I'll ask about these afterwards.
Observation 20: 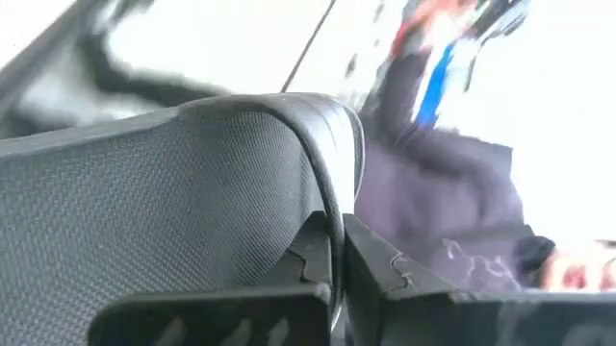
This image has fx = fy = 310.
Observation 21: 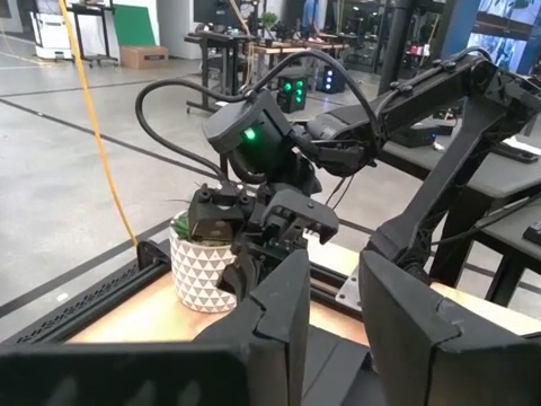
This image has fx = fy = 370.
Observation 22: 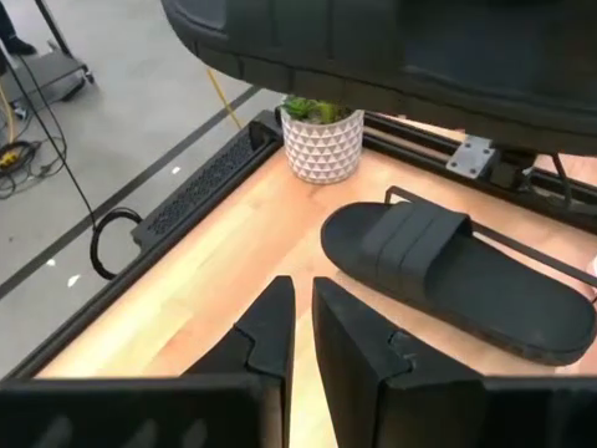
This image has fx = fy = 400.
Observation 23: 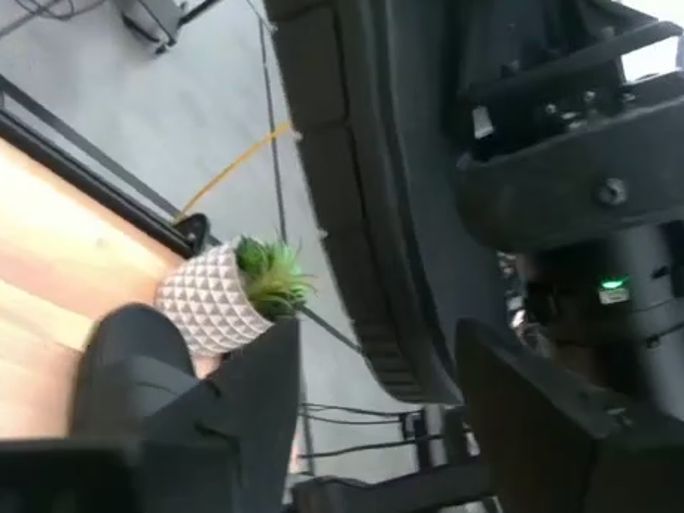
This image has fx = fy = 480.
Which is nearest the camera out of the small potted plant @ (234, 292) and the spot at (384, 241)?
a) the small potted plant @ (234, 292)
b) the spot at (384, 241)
b)
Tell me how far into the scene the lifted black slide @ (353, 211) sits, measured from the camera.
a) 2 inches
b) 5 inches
b)
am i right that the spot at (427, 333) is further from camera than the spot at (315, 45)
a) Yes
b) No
a)
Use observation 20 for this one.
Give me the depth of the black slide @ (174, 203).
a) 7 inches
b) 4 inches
b)
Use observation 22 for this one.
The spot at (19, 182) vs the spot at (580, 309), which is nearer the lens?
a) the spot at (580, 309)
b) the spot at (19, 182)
a)
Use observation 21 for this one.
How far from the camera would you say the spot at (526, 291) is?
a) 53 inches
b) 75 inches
b)
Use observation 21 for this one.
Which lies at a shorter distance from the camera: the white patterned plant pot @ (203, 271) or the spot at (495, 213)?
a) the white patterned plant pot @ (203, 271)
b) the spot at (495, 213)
a)
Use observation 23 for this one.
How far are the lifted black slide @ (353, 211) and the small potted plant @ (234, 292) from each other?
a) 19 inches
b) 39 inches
a)
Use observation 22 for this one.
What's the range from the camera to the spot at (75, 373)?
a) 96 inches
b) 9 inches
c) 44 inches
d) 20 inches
d)
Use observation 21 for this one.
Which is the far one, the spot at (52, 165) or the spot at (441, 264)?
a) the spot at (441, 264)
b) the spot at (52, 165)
b)
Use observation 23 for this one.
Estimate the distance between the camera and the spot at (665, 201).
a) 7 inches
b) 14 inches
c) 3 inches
c)
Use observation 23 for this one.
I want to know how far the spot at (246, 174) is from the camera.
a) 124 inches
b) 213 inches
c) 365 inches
a)
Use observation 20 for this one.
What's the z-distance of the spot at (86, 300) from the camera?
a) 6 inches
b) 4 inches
b)
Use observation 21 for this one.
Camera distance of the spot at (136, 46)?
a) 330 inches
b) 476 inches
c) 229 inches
c)
